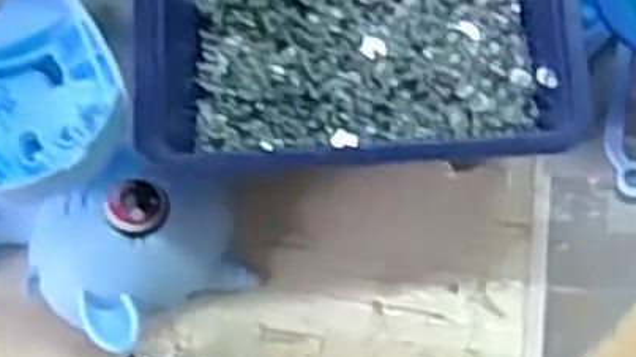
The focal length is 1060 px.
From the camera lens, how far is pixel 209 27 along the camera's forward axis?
1.251ft

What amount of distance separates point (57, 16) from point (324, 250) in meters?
0.121

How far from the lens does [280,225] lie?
37.4cm

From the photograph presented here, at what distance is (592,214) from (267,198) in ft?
0.380

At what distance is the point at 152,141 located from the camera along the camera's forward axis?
0.350m

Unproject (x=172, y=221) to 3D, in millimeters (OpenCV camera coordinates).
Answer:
(-47, 14, 360)

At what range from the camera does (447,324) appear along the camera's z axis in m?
0.363

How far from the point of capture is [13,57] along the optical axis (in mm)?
386

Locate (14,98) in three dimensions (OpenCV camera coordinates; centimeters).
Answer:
(-10.2, -2.7, 37.9)

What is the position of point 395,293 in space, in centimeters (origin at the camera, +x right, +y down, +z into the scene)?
(2.7, 4.0, 37.0)

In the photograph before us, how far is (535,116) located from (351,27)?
0.077 m

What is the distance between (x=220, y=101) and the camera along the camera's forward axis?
36.6cm

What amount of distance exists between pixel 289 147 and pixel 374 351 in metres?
0.076

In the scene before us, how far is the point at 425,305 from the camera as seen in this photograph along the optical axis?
36.6 centimetres

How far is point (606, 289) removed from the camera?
367 millimetres

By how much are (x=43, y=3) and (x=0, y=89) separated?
0.033 meters

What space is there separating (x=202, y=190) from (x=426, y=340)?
0.298 ft

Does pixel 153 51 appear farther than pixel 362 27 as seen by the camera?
No

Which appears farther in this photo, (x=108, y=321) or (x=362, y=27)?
(x=362, y=27)

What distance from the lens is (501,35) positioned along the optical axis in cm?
36.7
